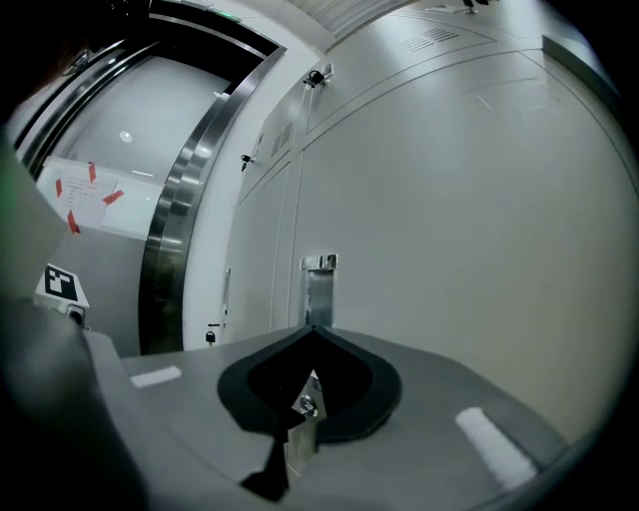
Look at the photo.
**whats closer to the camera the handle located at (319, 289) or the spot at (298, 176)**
The handle located at (319, 289).

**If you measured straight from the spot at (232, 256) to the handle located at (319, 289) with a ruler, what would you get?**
0.295 m.

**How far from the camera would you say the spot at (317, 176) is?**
0.145 m.

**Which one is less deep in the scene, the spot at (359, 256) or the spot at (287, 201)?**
The spot at (359, 256).

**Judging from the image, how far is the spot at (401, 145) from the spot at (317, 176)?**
0.086 m.

